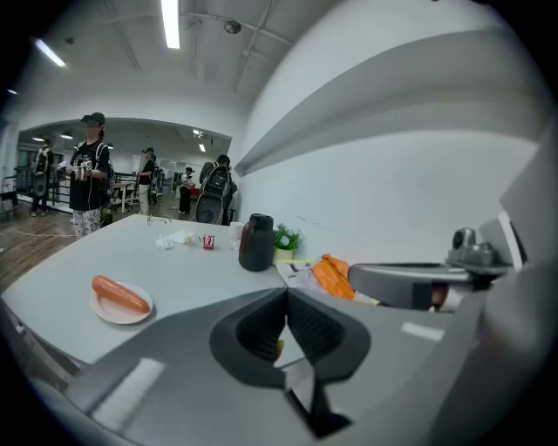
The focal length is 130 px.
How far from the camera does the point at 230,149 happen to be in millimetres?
2003

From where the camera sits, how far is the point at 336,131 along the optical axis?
0.461m

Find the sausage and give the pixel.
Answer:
(119, 294)

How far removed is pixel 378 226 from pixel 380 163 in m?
0.187

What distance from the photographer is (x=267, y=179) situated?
3.429 feet

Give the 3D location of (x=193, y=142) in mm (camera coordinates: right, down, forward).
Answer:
(-2808, -2602, 3398)

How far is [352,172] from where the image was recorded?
0.393 m

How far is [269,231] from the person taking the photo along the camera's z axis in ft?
1.537

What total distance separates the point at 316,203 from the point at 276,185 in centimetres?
42.7

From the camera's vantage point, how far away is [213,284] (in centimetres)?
34.1

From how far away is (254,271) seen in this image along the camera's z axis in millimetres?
462

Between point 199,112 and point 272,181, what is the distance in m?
2.132

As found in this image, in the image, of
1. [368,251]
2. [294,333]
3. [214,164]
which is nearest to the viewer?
[294,333]

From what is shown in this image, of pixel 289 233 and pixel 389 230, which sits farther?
pixel 289 233

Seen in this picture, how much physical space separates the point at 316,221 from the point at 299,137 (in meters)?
0.531

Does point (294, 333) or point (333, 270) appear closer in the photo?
point (294, 333)

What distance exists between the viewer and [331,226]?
17.68 inches

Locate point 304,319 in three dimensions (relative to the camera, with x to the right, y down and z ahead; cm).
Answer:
(1.6, 6.7, 7.9)
